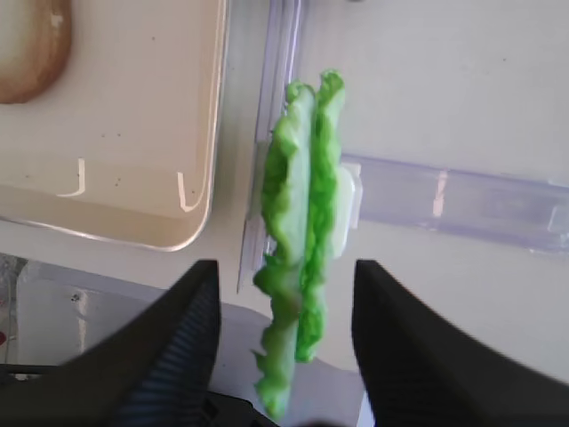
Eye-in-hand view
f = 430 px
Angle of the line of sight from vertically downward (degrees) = 19
